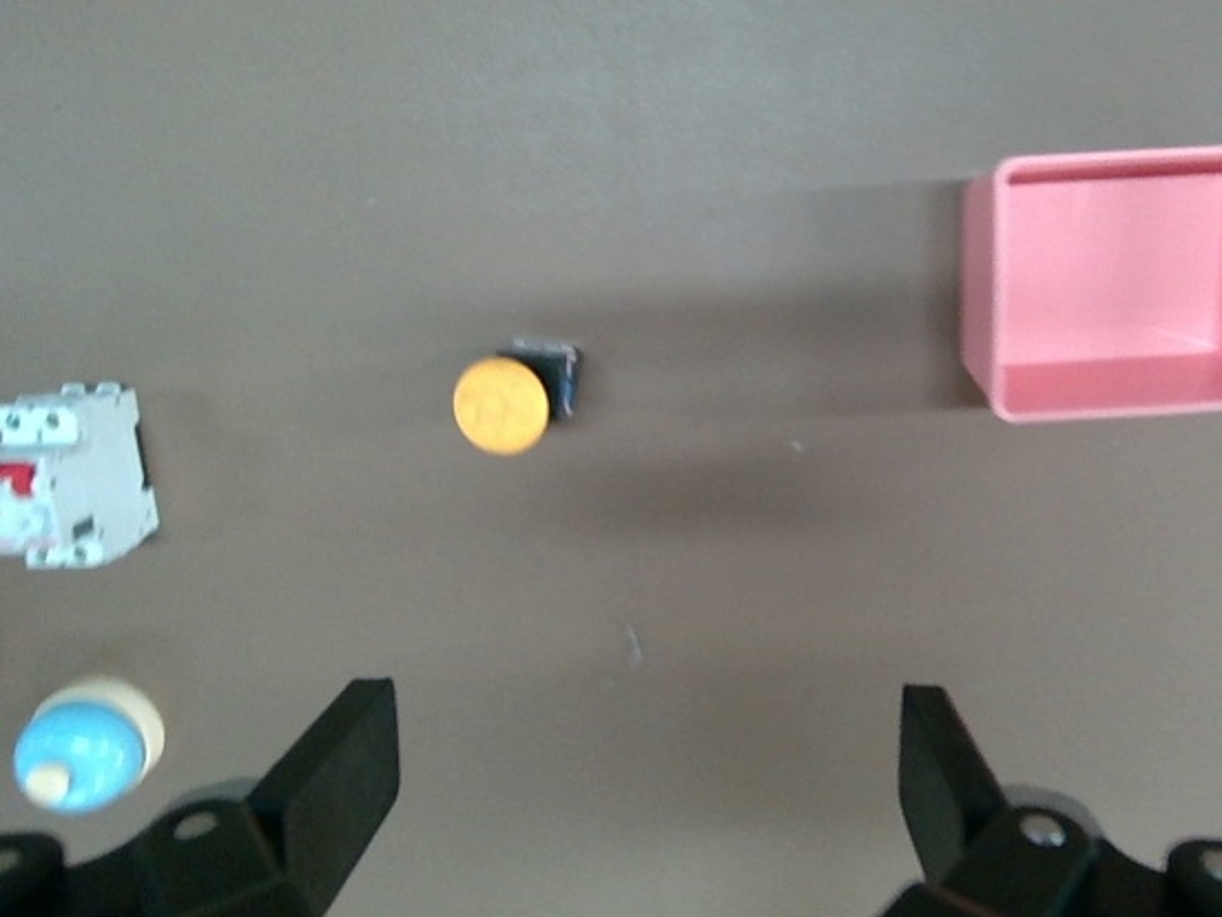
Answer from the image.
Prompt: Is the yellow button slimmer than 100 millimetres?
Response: yes

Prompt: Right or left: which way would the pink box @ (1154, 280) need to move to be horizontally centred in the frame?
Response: left

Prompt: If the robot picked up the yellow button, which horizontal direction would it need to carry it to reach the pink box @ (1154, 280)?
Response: right

